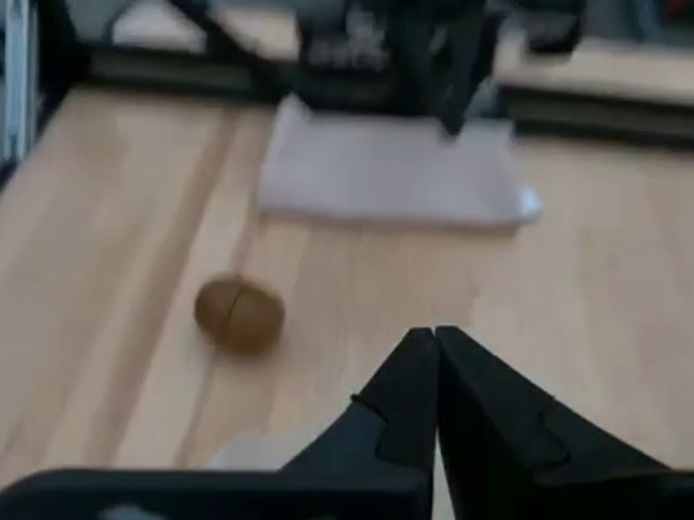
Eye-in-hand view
- What's the depth of the surface at (528, 432) in this frame?
1. 6.4 cm 2. 9.1 cm 3. 12.9 cm 4. 4.5 cm
- 1
- Can you tell how far the surface at (379, 84) is from the camera?
1. 57.5 cm 2. 18.2 cm 3. 32.4 cm
- 1
- depth from camera for the surface at (569, 381)
1. 41.1 cm 2. 89.4 cm 3. 194.3 cm 4. 18.9 cm
- 1
- What's farther from the viewpoint: the surface at (227, 374) or the surface at (392, 405)?
1. the surface at (227, 374) 2. the surface at (392, 405)
- 1
- What distance separates the surface at (310, 278) from the camera?
1. 29.5 cm 2. 18.9 cm 3. 71.9 cm 4. 46.1 cm
- 4
- What's the depth to the surface at (523, 133)?
1. 119.2 cm 2. 81.8 cm 3. 56.1 cm 4. 173.9 cm
- 3
